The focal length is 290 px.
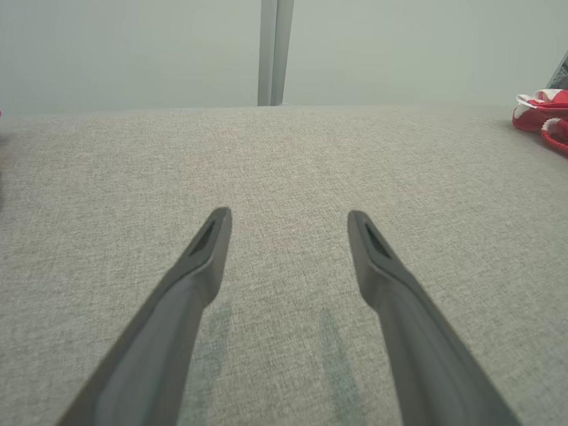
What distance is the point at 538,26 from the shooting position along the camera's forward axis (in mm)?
755

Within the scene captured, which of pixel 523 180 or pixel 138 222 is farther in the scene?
pixel 523 180

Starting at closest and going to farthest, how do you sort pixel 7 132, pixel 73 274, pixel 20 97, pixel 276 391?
pixel 276 391 < pixel 73 274 < pixel 7 132 < pixel 20 97

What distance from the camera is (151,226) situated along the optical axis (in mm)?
155

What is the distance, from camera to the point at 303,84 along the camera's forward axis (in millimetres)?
651

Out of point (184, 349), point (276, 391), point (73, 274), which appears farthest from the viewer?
point (73, 274)

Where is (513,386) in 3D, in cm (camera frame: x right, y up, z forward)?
(9.5, -7.2, 11.9)

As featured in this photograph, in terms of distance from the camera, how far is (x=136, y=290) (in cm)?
12.7

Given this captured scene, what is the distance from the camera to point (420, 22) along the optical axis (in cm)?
64.5

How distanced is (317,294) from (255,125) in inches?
7.54

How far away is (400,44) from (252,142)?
2.024 feet

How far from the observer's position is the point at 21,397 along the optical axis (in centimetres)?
9.3

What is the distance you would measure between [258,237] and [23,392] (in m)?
0.111

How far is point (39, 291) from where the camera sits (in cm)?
12.1

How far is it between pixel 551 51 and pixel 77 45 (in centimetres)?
122.3

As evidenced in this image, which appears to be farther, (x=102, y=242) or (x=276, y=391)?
(x=102, y=242)

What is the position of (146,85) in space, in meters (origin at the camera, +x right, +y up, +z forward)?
(-0.261, 0.243, 0.532)

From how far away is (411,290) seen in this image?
75 millimetres

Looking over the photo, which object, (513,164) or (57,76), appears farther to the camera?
(57,76)

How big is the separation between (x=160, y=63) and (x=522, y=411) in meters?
0.628

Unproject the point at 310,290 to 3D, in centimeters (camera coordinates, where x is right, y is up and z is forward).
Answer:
(1.3, -3.7, 13.8)

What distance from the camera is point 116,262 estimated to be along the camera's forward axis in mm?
136

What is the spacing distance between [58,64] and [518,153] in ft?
2.220
